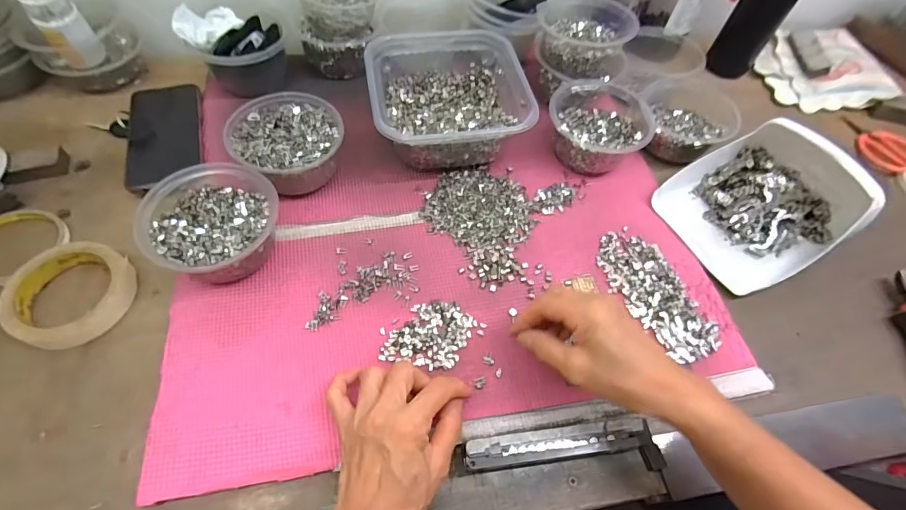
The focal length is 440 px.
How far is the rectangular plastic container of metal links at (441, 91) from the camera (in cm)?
51.2
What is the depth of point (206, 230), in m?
0.39
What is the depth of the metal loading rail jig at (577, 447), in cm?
34.9
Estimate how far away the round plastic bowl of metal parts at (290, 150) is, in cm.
47.1
